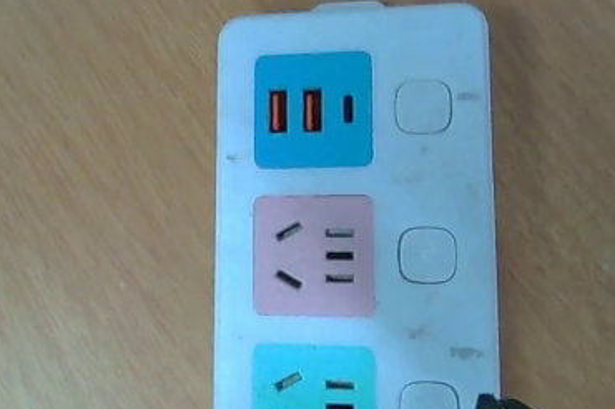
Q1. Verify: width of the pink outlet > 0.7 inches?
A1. Yes

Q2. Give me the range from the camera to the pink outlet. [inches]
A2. 7.3 inches

